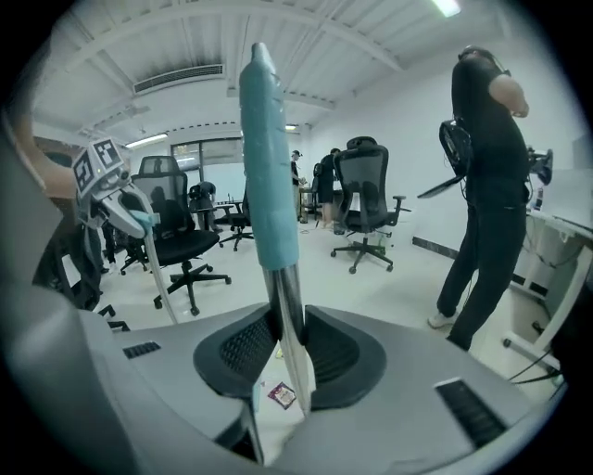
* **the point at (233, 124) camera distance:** 3.25 metres.
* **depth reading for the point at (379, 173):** 0.94 metres.
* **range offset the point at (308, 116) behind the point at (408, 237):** 1.51 metres.
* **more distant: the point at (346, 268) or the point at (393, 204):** The point at (393, 204).
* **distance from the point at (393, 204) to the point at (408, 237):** 0.58 metres.
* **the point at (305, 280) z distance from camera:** 1.17 metres.
